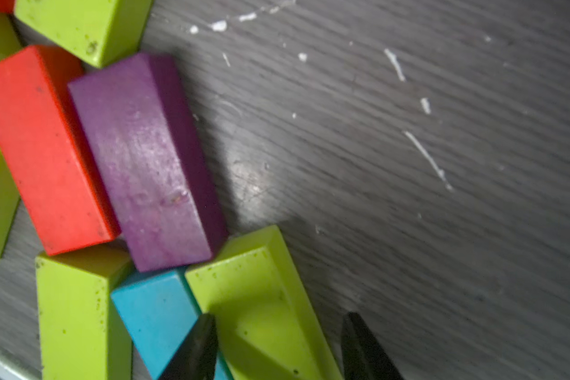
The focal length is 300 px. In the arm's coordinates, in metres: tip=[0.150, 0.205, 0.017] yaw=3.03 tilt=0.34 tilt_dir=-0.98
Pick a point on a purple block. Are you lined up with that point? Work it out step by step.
Purple block: at (149, 162)
Going straight down, the gripper lands at: (286, 327)
Error right in the picture: about -0.040 m
Error up in the picture: about 0.049 m
Picture right, in the arm's axes = (cos(yaw), sin(yaw)) = (cos(3.03), sin(3.03)) = (-0.994, 0.111)
Picture up, in the arm's axes = (-sin(yaw), cos(yaw)) = (-0.111, -0.994)
Move = error right * picture right + error up * picture up = -0.040 * (-0.994, 0.111) + 0.049 * (-0.111, -0.994) = (0.034, -0.053) m
Goal = tip + move = (0.150, 0.205) + (0.034, -0.053) = (0.184, 0.152) m
Distance to move = sqrt(0.034^2 + (-0.053)^2) = 0.063 m
Lined up (within 0.02 m)? 0.063 >= 0.02, so no
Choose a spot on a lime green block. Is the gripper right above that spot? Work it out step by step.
Lime green block: at (266, 303)
Going straight down, the gripper lands at: (286, 327)
Error right in the picture: about -0.005 m
Error up in the picture: about 0.010 m
Picture right, in the arm's axes = (cos(yaw), sin(yaw)) = (cos(3.03), sin(3.03)) = (-0.994, 0.111)
Picture up, in the arm's axes = (-sin(yaw), cos(yaw)) = (-0.111, -0.994)
Move = error right * picture right + error up * picture up = -0.005 * (-0.994, 0.111) + 0.010 * (-0.111, -0.994) = (0.004, -0.010) m
Goal = tip + move = (0.150, 0.205) + (0.004, -0.010) = (0.154, 0.195) m
Distance to move = sqrt(0.004^2 + (-0.010)^2) = 0.011 m
Lined up (within 0.02 m)? 0.011 < 0.02, so yes
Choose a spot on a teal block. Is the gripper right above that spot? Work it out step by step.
Teal block: at (153, 303)
Going straight down, the gripper lands at: (286, 327)
Error right in the picture: about -0.045 m
Error up in the picture: about 0.003 m
Picture right, in the arm's axes = (cos(yaw), sin(yaw)) = (cos(3.03), sin(3.03)) = (-0.994, 0.111)
Picture up, in the arm's axes = (-sin(yaw), cos(yaw)) = (-0.111, -0.994)
Move = error right * picture right + error up * picture up = -0.045 * (-0.994, 0.111) + 0.003 * (-0.111, -0.994) = (0.044, -0.008) m
Goal = tip + move = (0.150, 0.205) + (0.044, -0.008) = (0.194, 0.197) m
Distance to move = sqrt(0.044^2 + (-0.008)^2) = 0.045 m
Lined up (within 0.02 m)? 0.045 >= 0.02, so no
